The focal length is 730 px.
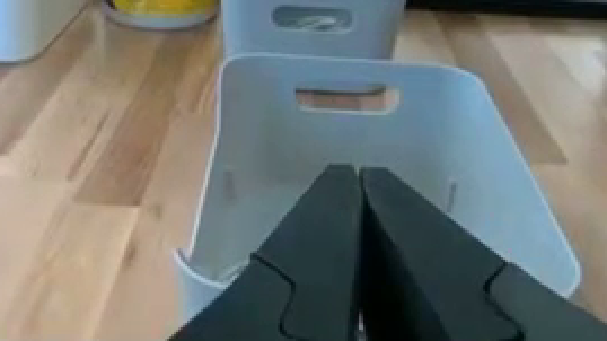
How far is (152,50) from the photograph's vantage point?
0.599m

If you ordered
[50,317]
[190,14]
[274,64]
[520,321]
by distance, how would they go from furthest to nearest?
[190,14]
[274,64]
[50,317]
[520,321]

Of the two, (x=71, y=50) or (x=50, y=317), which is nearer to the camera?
(x=50, y=317)

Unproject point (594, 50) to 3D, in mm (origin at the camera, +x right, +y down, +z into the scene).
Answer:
(267, -110, 663)

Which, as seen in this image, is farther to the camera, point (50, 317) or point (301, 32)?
point (301, 32)

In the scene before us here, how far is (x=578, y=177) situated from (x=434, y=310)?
42.8cm

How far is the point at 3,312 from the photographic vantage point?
1.094ft

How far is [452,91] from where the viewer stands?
398 millimetres

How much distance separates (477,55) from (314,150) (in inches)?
10.73

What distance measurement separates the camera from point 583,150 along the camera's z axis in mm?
496

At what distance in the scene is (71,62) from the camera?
0.571m

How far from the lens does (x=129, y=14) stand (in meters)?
0.638

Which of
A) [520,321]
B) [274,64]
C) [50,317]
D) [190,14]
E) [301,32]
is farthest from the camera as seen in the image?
[190,14]

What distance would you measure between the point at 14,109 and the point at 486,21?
1.481 ft

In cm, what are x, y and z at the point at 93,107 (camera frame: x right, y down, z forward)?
(-14.6, -4.5, 50.5)

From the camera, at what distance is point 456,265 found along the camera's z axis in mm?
76

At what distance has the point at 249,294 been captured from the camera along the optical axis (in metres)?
0.069

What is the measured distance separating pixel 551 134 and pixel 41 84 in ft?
1.209

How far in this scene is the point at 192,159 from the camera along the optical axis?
1.499ft

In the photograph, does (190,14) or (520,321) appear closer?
(520,321)

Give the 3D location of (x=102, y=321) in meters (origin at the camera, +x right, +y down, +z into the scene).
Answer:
(-0.089, 0.066, 0.332)

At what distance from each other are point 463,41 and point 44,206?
0.410 m
